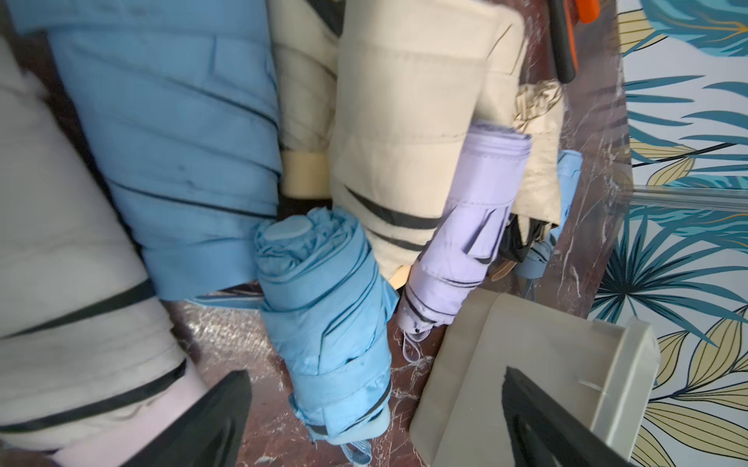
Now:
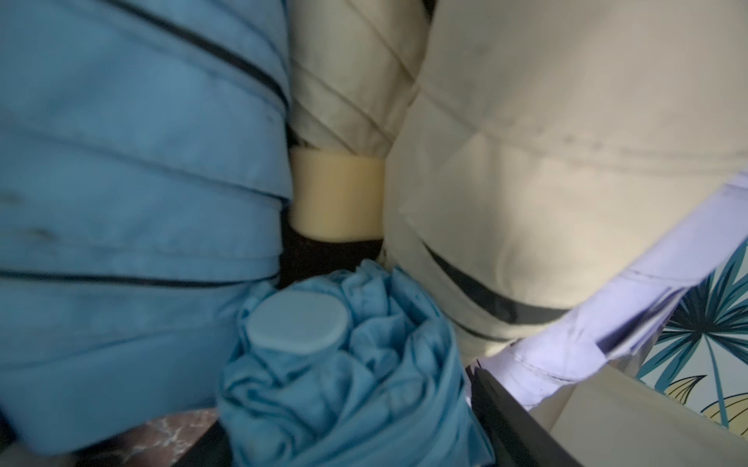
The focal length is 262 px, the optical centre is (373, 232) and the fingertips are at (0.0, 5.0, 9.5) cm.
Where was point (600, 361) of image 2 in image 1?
[468, 262]
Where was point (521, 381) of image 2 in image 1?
[436, 291]
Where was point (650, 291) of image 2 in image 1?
[478, 213]
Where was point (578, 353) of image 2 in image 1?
[454, 258]
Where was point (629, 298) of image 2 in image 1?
[469, 219]
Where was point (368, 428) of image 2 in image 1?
[325, 252]
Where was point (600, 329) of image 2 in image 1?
[460, 240]
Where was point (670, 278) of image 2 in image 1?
[484, 203]
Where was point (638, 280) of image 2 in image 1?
[468, 206]
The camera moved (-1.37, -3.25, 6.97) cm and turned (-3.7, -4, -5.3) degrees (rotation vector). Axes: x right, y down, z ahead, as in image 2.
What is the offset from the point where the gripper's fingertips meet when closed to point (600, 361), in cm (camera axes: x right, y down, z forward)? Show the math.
Match in image 1: (468, 262)
Lens distortion: small
Without the rotation = (468, 262) rotated by (3.7, 4, 5.3) degrees = (486, 255)
Disparity in x = 486 - 600 = -114 px
Pixels from centre = 486 - 373 = 113 px
Depth = (focal length * move right - pixels from centre * move ahead) / disparity = (262 * (-1.37) - 113 * 6.97) / (-114) = (-358.94 - 787.61) / (-114) = -1146.55 / (-114) = 10.1 cm
Right of the camera ≈ 8.8 cm
Down from the camera ≈ 4.7 cm
From the fingertips = (right, down, depth) - fingertips = (8.8, 4.7, 10.1) - (0.0, 5.0, 9.5) = (8.8, -0.3, 0.6) cm
Between the fingers? no
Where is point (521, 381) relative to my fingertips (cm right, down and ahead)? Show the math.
Match in image 1: (436, 291)
Lens distortion: small
Without the rotation = (436, 291) rotated by (3.7, 4, 5.3) degrees = (450, 281)
Disparity in y = 281 - 381 = -100 px
Pixels from centre = 281 - 232 = 49 px
Depth = (focal length * move down - pixels from centre * move ahead) / disparity = (262 * (-3.25) - 49 * 6.97) / (-100) = (-851.5 - 341.53) / (-100) = -1193.03 / (-100) = 11.9 cm
Right of the camera ≈ 6.8 cm
Down from the camera ≈ 6.3 cm
From the fingertips = (right, down, depth) - fingertips = (6.8, 6.3, 11.9) - (0.0, 5.0, 9.5) = (6.8, 1.3, 2.4) cm
Between the fingers? no
